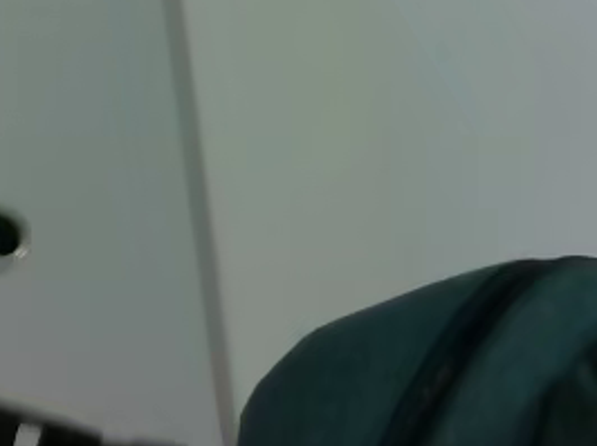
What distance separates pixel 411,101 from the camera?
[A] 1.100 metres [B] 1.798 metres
[A]

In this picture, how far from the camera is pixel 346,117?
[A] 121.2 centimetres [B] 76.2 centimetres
[A]

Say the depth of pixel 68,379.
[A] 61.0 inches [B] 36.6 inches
[A]

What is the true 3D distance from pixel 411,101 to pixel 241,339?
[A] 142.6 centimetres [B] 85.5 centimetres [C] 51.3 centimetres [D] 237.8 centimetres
[C]

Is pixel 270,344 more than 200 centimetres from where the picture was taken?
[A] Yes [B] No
[B]

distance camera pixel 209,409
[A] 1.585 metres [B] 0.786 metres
[A]

